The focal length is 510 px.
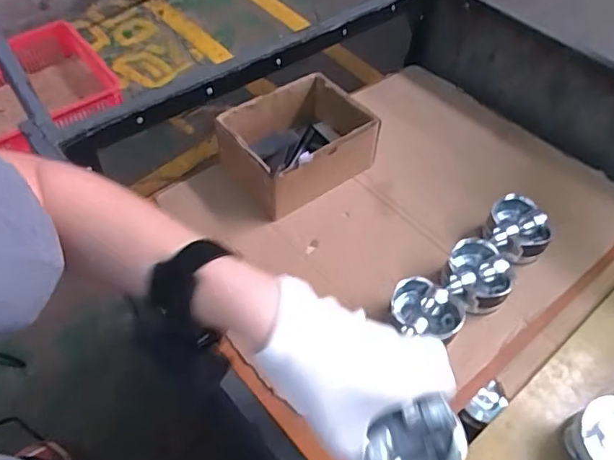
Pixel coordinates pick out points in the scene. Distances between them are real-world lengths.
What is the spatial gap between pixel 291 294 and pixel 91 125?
42.1cm

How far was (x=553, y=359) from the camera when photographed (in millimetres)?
616

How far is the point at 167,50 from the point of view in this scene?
1857 millimetres

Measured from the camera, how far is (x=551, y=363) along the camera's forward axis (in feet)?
2.007

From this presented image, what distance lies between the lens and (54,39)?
1.709 m

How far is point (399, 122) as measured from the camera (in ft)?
2.850

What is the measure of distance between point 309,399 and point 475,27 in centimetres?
79.5

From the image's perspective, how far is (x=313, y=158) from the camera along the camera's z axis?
697mm

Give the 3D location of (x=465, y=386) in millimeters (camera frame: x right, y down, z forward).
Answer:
(185, 183, 597)

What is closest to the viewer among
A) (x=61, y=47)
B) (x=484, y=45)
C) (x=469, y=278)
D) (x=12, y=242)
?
(x=12, y=242)

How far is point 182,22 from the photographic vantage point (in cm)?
188.5

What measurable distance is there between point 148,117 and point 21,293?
1.457 feet

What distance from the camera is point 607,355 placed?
0.611 m

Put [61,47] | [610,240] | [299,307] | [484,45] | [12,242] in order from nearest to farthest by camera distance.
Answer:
[12,242]
[299,307]
[610,240]
[484,45]
[61,47]

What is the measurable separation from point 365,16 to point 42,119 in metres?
0.510

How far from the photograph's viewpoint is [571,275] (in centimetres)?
69.1

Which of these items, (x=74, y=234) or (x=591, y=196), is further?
(x=591, y=196)

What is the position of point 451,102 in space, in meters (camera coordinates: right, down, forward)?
(0.255, -0.225, 0.913)

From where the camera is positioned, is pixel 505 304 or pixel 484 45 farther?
pixel 484 45

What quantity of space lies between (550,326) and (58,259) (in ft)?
1.892

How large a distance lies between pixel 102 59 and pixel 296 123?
120.9 cm

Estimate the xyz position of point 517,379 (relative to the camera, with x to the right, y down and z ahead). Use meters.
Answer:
(0.247, 0.176, 0.604)

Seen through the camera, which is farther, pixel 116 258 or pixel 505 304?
pixel 505 304
